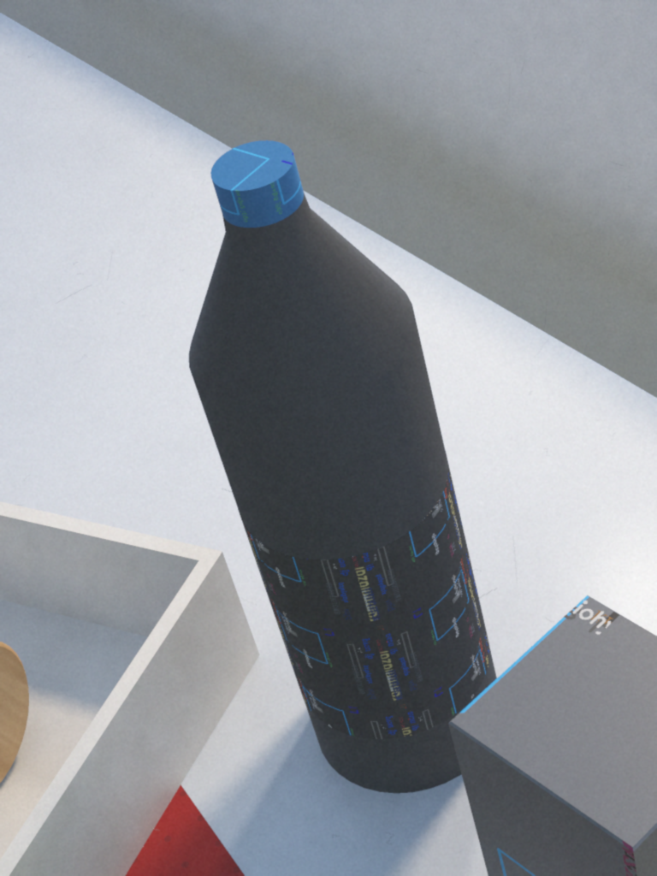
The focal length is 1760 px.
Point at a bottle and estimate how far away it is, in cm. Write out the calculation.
Pixel: (340, 478)
Opposite edges: (235, 501), (440, 430)
Apparent size = √((440 − 235)² + (501 − 430)²) = 217 px
Real size ≈ 8.5 cm
Depth = focal length × real size ÷ apparent size = 1760 × 8.5 ÷ 217 = 68.9 cm
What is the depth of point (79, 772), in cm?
74.2
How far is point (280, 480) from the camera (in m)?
0.66
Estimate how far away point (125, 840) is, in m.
0.78
